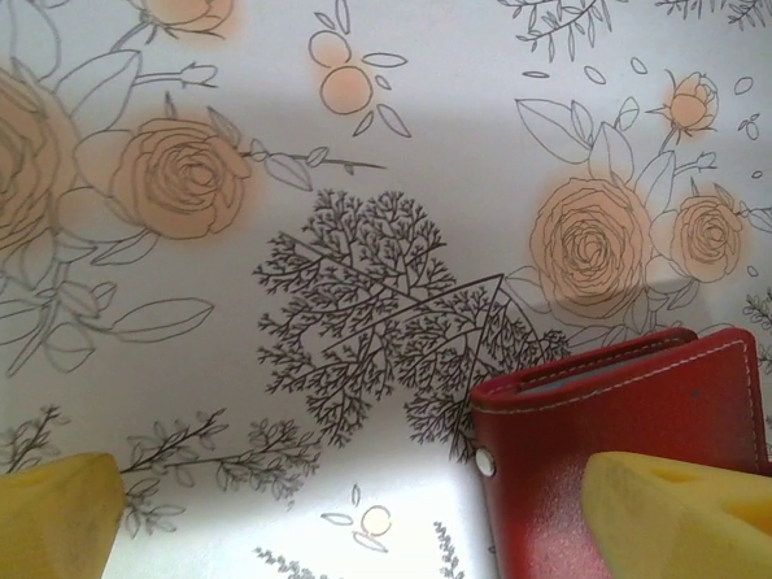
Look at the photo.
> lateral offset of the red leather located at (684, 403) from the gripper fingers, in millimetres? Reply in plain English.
Measured left/right from the fingertips, the red leather located at (684, 403) sits 76 mm to the right.
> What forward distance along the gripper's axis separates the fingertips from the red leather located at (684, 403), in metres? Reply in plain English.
The gripper's remaining advance to be level with the red leather located at (684, 403) is 0.027 m.
